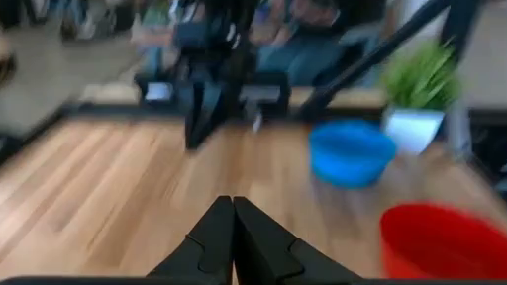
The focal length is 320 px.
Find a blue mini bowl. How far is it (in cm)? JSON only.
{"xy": [354, 150], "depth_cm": 50.0}
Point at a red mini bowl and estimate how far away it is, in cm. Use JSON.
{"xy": [441, 244], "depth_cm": 34.3}
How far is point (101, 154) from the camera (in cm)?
56.3
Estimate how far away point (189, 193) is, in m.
0.458
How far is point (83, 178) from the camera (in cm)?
50.0
